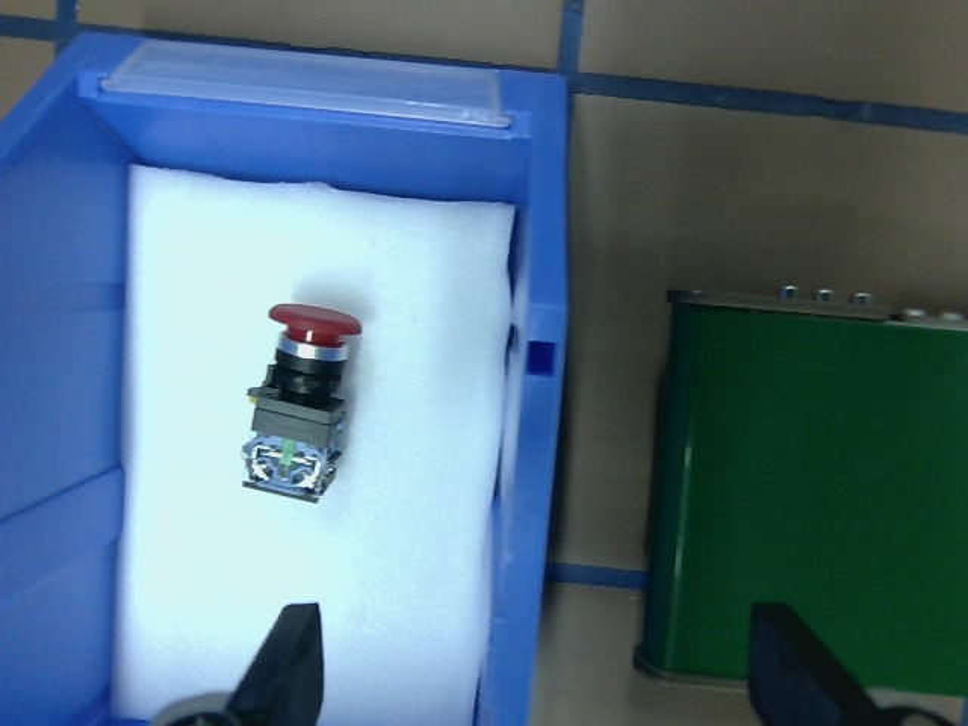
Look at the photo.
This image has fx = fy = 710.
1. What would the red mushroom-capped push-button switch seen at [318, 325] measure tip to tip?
About 37 millimeters.
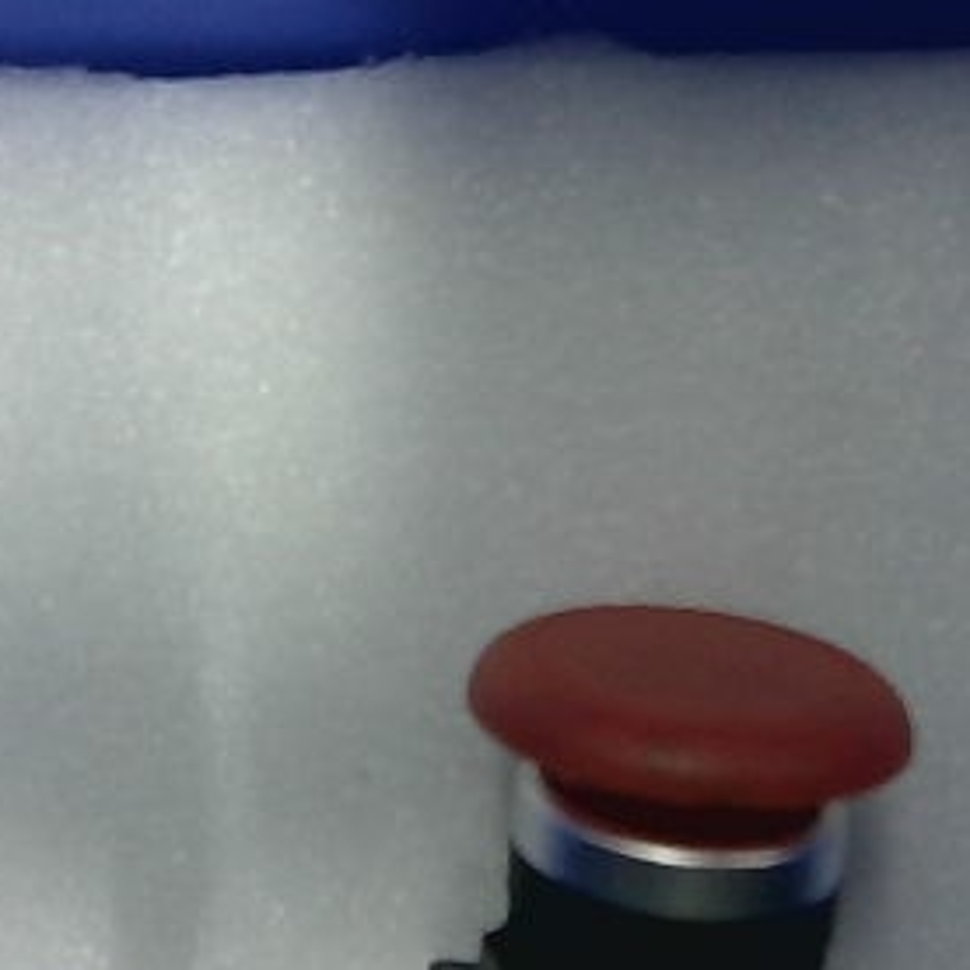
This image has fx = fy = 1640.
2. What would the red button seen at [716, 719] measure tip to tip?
About 45 millimeters.
